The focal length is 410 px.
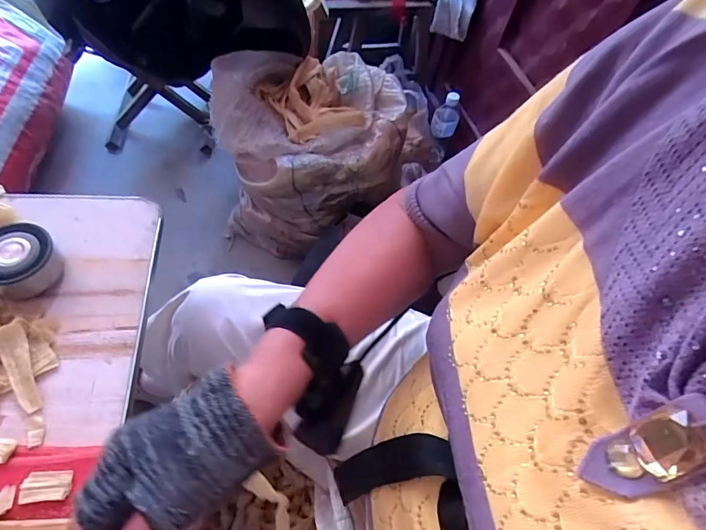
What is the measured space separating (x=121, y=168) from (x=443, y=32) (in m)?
0.88

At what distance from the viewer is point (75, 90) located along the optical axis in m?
1.21

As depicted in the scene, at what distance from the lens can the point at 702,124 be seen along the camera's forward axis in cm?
16.3

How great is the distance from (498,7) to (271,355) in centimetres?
87.8

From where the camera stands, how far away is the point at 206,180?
1.07 m

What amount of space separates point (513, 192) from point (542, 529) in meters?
0.17

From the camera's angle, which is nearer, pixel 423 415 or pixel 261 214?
pixel 423 415

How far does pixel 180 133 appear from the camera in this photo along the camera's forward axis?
43.24 inches

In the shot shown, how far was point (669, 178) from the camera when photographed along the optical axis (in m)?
0.17

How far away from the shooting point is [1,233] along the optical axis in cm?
34.6

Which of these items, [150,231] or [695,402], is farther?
[150,231]

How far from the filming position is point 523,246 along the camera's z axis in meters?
0.22

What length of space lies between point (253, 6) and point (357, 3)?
0.25 meters

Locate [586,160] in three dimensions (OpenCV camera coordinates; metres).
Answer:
(0.112, -0.050, 0.208)

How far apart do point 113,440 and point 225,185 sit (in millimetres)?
950

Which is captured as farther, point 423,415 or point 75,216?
point 75,216

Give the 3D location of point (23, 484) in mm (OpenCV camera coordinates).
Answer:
(-239, 159, 280)

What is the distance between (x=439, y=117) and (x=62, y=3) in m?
0.84

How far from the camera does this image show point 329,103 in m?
0.82

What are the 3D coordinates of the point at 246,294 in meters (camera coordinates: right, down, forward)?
(-0.115, 0.032, 0.431)

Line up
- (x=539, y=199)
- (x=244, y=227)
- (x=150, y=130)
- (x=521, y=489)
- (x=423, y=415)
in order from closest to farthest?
(x=521, y=489) → (x=539, y=199) → (x=423, y=415) → (x=244, y=227) → (x=150, y=130)

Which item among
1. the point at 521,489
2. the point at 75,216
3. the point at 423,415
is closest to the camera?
the point at 521,489

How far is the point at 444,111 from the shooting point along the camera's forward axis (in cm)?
100.7
